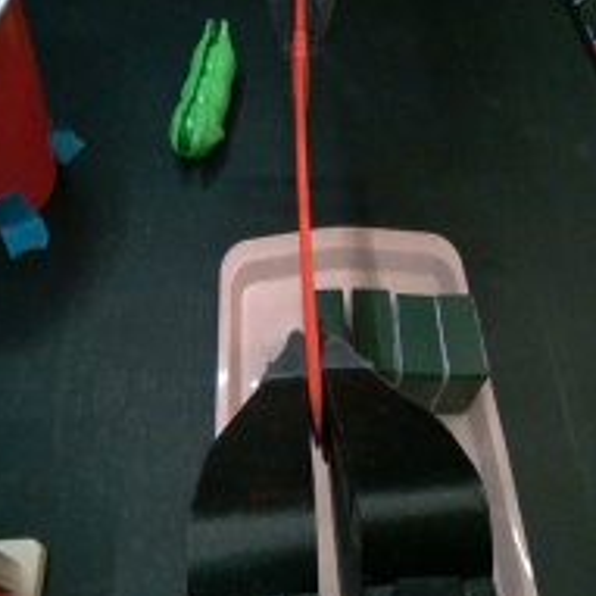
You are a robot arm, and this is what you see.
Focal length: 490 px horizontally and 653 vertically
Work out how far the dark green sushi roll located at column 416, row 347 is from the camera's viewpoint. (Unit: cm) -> 25.8
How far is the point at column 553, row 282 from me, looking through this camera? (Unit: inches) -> 13.1
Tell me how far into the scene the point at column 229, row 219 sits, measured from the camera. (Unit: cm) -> 34.0
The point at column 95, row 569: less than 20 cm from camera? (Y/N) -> N
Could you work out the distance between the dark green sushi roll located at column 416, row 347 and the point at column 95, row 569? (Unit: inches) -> 7.3
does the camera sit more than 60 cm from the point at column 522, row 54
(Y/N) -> N
